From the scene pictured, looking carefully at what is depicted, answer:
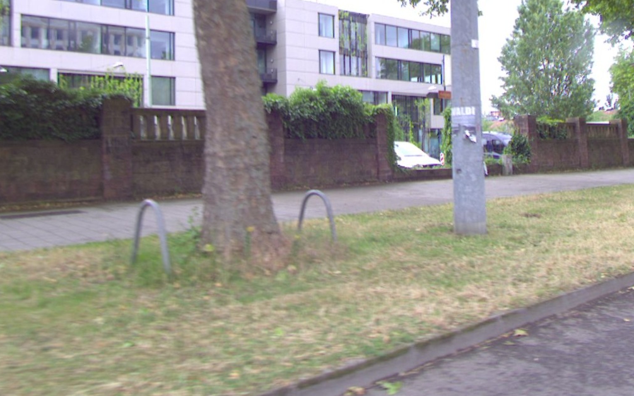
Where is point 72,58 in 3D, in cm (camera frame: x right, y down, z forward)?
(-1878, -1029, 4771)

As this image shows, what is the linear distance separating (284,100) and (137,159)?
4740 millimetres

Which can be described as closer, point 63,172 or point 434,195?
point 63,172

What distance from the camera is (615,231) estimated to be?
29.4 feet

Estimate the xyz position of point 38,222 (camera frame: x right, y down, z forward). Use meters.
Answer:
(-4.76, 0.39, 10.95)

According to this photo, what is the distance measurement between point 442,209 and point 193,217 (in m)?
6.76

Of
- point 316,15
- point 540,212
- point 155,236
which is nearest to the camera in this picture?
point 155,236

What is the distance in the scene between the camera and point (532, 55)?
51.0m

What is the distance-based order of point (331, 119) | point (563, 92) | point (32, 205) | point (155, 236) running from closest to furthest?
point (155, 236) < point (32, 205) < point (331, 119) < point (563, 92)

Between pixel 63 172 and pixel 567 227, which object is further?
pixel 63 172

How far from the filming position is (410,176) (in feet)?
72.1

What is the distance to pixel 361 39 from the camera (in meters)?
67.3

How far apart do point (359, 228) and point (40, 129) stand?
8.42 metres

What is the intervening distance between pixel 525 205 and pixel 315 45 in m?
52.8

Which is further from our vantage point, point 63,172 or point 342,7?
point 342,7

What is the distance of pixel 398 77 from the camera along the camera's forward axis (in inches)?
2806

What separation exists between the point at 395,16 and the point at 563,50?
24.0 m

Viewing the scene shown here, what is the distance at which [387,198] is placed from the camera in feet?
49.4

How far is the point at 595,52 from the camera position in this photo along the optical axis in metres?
51.2

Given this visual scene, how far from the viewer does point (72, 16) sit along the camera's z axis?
47.5 meters

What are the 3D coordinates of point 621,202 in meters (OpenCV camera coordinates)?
(6.41, 0.09, 13.14)

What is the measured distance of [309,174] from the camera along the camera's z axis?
1920 cm

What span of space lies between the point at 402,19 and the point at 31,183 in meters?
62.7
